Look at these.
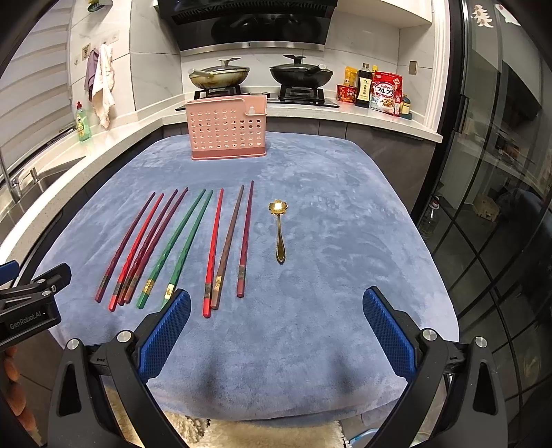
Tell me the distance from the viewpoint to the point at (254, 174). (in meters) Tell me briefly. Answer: 0.415 metres from the camera.
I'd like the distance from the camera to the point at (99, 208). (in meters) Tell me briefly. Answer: About 0.325 metres.
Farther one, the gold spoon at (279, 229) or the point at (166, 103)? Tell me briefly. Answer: The farther one is the point at (166, 103).
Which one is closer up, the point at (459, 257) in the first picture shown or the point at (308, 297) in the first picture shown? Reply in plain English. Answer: Looks like the point at (308, 297) in the first picture shown.
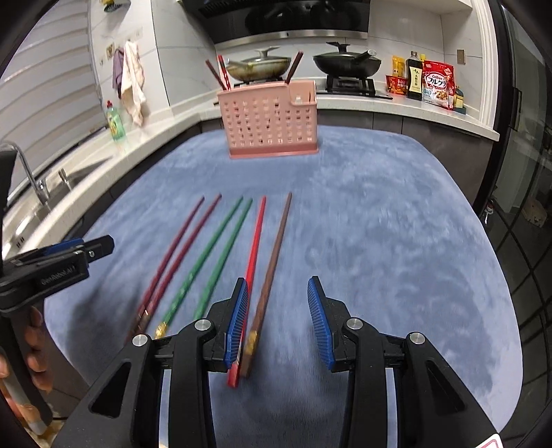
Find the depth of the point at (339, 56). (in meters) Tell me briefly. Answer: Looks like 0.623 metres.
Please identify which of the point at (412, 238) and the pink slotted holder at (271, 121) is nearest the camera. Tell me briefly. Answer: Looks like the point at (412, 238).
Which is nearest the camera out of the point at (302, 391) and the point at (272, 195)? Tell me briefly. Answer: The point at (302, 391) sits closer.
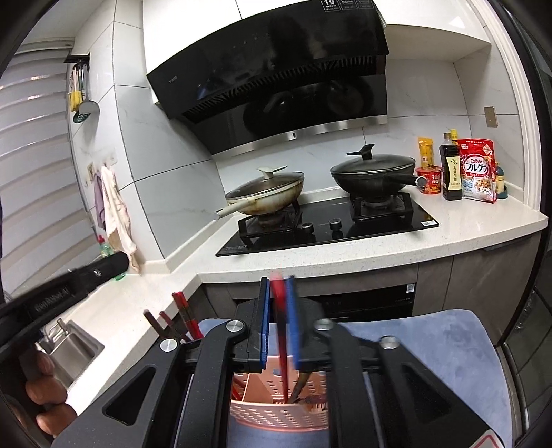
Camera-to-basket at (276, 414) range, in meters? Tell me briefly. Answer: Around 0.179 metres.
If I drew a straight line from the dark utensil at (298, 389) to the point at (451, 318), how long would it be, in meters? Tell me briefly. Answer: Close to 0.373 metres.
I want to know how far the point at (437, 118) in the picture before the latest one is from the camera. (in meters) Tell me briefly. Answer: It's roughly 0.544 metres from the lens.
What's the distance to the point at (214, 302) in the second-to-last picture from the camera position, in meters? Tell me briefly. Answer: Looks like 0.187 metres.
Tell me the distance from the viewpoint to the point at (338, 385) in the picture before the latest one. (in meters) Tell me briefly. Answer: Roughly 0.123 metres from the viewpoint.
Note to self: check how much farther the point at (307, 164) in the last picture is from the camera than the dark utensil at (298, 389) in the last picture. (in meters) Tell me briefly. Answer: It's 0.865 metres deeper.
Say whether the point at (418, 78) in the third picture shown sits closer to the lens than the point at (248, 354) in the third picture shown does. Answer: no
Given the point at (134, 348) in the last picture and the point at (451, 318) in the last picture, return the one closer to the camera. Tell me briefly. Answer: The point at (451, 318) in the last picture, it seems.
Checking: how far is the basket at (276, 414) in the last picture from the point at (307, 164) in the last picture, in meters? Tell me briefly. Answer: It's about 1.003 metres.
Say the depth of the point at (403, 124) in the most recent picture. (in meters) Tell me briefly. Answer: I'd say 0.802 metres.
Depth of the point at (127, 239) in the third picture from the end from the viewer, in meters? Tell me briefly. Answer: Somewhere near 0.268 metres.
